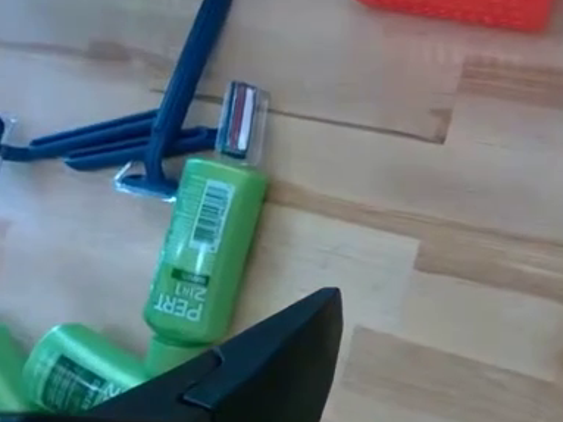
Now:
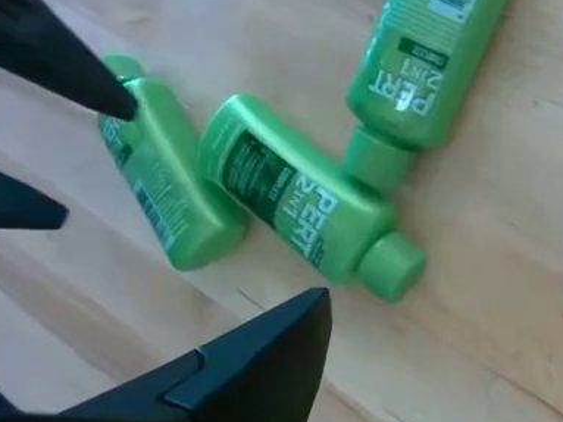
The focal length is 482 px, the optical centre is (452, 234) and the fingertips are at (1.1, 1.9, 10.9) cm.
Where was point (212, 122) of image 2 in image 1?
[35, 351]
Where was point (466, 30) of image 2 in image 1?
[220, 255]
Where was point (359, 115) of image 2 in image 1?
[152, 327]
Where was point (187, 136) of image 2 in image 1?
[15, 364]
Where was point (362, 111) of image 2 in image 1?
[153, 324]
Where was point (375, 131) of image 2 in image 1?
[165, 338]
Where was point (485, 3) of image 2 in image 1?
[233, 234]
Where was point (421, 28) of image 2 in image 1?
[185, 260]
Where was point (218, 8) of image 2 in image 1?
[49, 255]
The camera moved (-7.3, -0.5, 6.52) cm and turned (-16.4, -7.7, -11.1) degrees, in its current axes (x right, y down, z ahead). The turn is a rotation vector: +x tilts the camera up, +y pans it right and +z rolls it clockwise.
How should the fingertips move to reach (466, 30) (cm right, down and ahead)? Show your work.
Match in image 1: (220, 255)
Lens distortion: small
Corrected for the turn = (220, 255) rotated by (16.4, 7.7, 11.1) degrees = (301, 79)
Shift in x = 301 - 466 = -165 px
Pixels from centre = 301 - 452 = -151 px
Depth = (focal length · move right - pixels from centre · move ahead) / shift = (482 · (-7.3) - (-151) · 6.52) / (-165) = (-3518.6 - (-984.52)) / (-165) = -2534.08 / (-165) = 15.4 cm
Right of the camera = (x - centre x) · depth / focal length = (466 - 452) · 15.4 / 482 = 0.4 cm
Down from the camera = (y - centre y) · depth / focal length = (30 - 234) · 15.4 / 482 = -6.5 cm
Offset = (right, down, depth) - fingertips = (0.4, -6.5, 15.4) - (1.1, 1.9, 10.9) = (-0.7, -8.4, 4.5) cm
Between the fingers? no
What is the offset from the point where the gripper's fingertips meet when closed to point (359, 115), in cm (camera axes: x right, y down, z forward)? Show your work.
Match in image 1: (152, 327)
Lens distortion: small
Corrected for the turn = (152, 327) rotated by (16.4, 7.7, 11.1) degrees = (236, 137)
Shift in x = 236 - 359 = -123 px
Pixels from centre = 236 - 452 = -216 px
Depth = (focal length · move right - pixels from centre · move ahead) / shift = (482 · (-7.3) - (-216) · 6.52) / (-123) = (-3518.6 - (-1408.32)) / (-123) = -2110.28 / (-123) = 17.2 cm
Right of the camera = (x - centre x) · depth / focal length = (359 - 452) · 17.2 / 482 = -3.3 cm
Down from the camera = (y - centre y) · depth / focal length = (115 - 234) · 17.2 / 482 = -4.2 cm
Offset = (right, down, depth) - fingertips = (-3.3, -4.2, 17.2) - (1.1, 1.9, 10.9) = (-4.4, -6.1, 6.3) cm
Between the fingers? no
